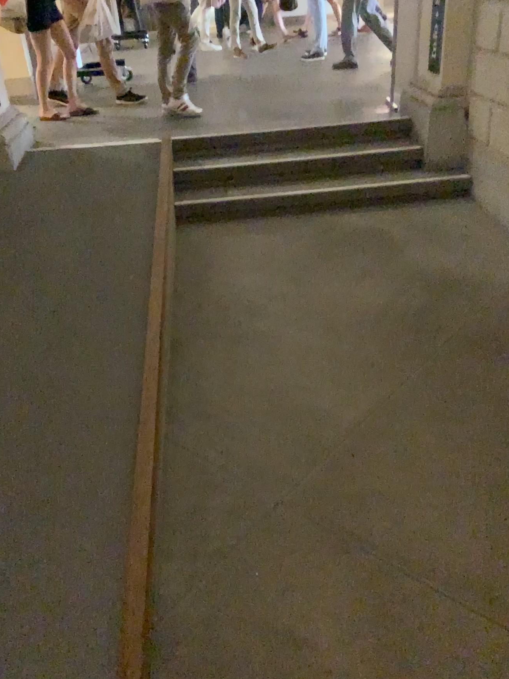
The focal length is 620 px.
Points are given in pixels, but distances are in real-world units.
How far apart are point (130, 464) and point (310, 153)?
3312mm

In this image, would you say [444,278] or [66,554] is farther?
[444,278]

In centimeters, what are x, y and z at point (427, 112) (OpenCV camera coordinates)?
(123, -161, 438)

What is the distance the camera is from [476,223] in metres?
3.96

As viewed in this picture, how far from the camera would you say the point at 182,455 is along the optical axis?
2220mm

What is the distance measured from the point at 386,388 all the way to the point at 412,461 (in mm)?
438

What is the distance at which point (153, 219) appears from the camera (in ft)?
11.6

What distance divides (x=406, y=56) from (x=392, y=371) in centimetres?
310

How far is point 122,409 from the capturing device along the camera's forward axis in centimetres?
222

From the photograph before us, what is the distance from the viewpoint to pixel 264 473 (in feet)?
6.90

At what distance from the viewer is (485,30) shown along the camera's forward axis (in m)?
3.81

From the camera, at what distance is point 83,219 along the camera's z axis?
3567 millimetres

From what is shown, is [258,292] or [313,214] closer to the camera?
[258,292]

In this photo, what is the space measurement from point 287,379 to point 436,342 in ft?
2.37

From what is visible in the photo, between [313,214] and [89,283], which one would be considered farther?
[313,214]

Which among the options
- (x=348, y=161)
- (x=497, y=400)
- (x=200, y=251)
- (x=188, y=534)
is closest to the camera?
(x=188, y=534)

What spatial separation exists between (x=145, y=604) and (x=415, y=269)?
2.42 metres

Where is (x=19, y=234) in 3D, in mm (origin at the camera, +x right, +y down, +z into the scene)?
(-1313, -588, 3460)

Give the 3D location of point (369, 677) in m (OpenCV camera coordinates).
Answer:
(0.28, 0.81, 1.48)

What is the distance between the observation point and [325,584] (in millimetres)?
1707

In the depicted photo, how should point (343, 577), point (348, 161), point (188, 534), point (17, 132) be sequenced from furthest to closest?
point (348, 161) → point (17, 132) → point (188, 534) → point (343, 577)

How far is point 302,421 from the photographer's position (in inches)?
92.1

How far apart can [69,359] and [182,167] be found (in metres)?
2.46
